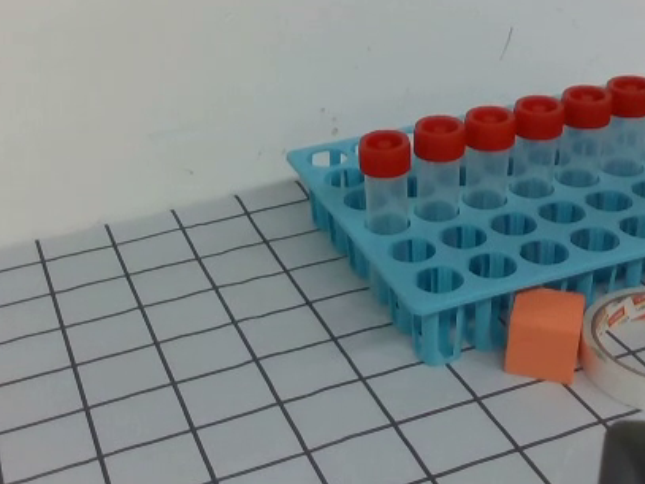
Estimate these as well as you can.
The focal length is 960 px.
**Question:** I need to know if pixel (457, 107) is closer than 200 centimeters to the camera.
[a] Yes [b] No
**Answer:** a

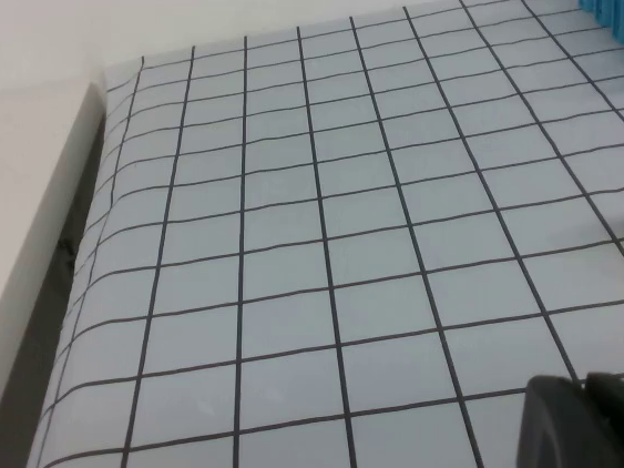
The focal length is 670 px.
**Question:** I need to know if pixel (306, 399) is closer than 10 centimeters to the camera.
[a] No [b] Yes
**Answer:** a

